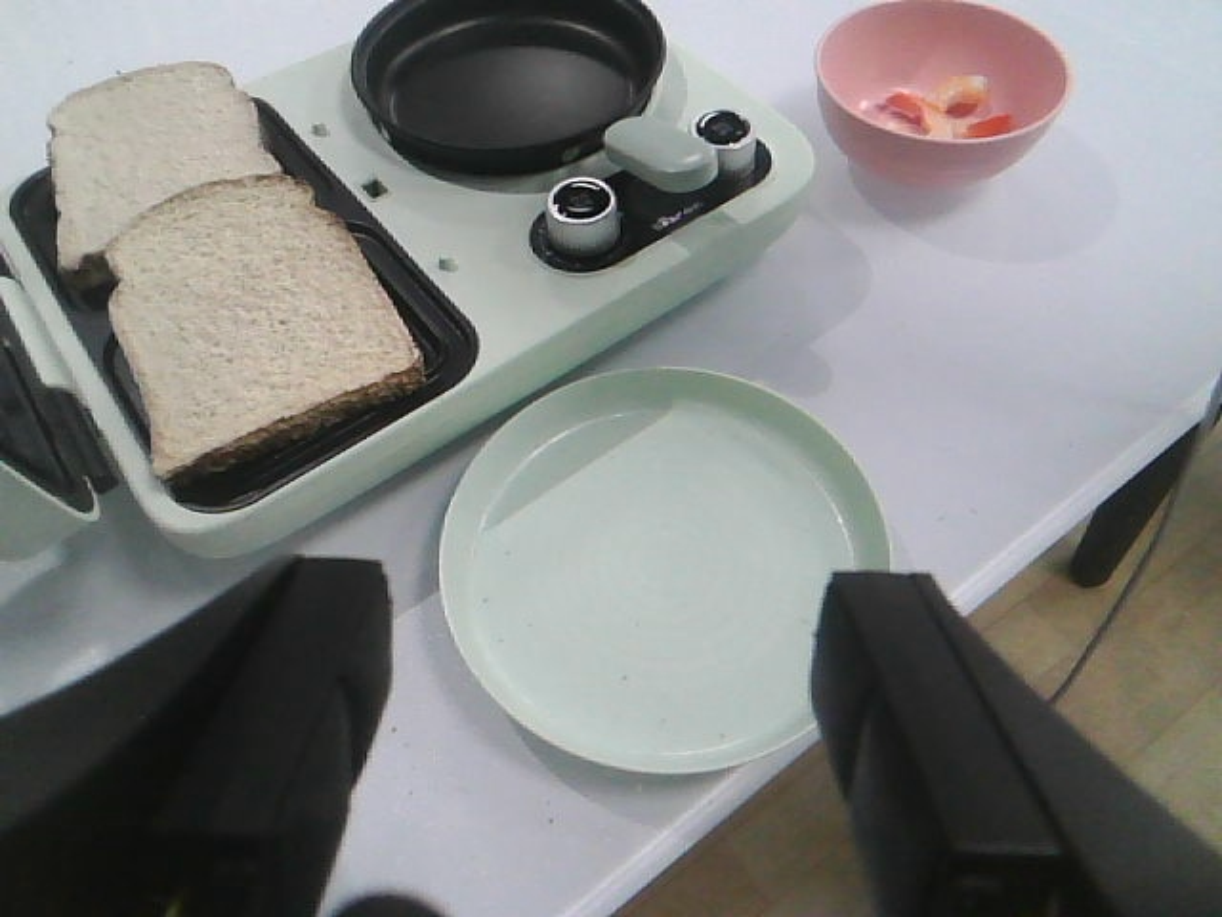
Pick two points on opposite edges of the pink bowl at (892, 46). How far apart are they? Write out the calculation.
Actual size ≈ 13.0 cm
Opposite edges: (820, 92), (1068, 92)
Apparent size = 1068 − 820 = 248 px
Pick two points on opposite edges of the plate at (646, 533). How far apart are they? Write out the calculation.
Actual size ≈ 18.0 cm
Opposite edges: (569, 749), (739, 380)
Apparent size = √((739 − 569)² + (749 − 380)²) = 406 px
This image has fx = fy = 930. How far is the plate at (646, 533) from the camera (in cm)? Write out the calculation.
Distance = focal length × actual size ÷ apparent size = 930 × 18.0 ÷ 406 = 41.2 cm
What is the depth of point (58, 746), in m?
0.071
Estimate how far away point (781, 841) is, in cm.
105.9
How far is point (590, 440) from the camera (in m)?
0.434
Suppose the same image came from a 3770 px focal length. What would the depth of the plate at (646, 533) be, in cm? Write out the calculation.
Distance = focal length × actual size ÷ apparent size = 3770 × 18.0 ÷ 406 = 167.1 cm
